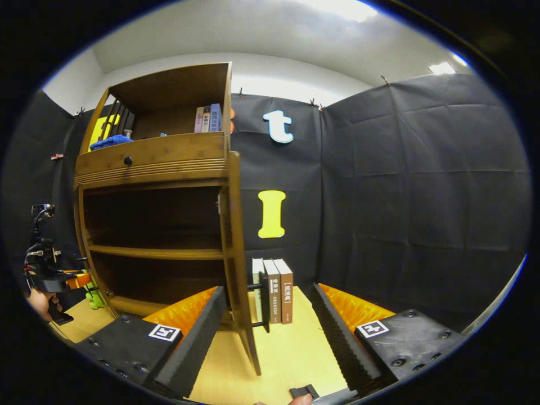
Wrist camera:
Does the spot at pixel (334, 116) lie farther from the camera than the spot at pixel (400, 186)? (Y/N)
Y.
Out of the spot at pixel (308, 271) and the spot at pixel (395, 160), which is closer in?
The spot at pixel (395, 160).
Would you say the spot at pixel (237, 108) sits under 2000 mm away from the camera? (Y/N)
Y.
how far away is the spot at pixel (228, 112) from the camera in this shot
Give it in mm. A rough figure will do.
About 498 mm.
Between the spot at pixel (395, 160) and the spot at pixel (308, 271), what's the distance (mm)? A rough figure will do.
About 1018 mm.
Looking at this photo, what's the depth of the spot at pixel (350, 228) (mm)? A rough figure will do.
About 1016 mm.
